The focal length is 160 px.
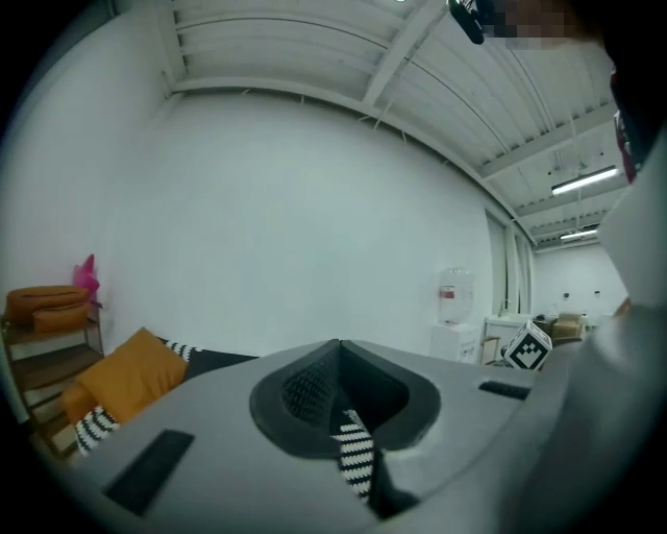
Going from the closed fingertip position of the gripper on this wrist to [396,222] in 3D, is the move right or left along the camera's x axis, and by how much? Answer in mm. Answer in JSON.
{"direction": "right", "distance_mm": 461}

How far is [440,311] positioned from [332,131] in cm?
176.6

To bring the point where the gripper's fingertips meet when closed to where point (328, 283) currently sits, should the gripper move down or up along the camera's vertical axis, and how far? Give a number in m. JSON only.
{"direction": "down", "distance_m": 0.059}

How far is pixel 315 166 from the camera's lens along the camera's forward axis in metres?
1.002

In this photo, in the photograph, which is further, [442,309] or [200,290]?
[442,309]

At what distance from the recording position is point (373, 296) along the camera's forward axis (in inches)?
40.41

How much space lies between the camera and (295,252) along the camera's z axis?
90.7 centimetres

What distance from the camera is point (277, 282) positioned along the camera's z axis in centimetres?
86.0

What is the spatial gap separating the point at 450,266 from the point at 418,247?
46.2 cm

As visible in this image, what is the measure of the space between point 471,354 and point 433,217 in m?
1.240

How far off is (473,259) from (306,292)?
6.055 feet

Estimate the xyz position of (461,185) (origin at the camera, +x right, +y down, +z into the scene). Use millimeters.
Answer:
(1618, -1034, 1585)

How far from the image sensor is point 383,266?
1.073m

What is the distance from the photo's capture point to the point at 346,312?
0.959 meters

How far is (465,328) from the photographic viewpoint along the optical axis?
38.19 inches

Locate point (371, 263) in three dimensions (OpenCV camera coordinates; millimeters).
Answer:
(240, -10, 1048)

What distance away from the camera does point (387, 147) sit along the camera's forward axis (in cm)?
124.3

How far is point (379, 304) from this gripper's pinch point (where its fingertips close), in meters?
0.993

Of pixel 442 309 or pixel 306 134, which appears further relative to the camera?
pixel 442 309

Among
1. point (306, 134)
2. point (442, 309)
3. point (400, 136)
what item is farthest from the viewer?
point (400, 136)

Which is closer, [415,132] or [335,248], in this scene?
[335,248]

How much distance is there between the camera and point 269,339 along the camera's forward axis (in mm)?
807

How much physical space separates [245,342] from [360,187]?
1274mm

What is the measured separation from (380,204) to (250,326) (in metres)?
1.200

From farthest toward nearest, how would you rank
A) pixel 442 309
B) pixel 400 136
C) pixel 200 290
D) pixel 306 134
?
pixel 400 136 > pixel 442 309 > pixel 306 134 > pixel 200 290

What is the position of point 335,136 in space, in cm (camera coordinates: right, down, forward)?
(-0.9, -106.5, 108.4)

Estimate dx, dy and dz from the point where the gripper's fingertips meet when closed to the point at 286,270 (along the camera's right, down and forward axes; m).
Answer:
(-0.296, -0.020, 0.770)
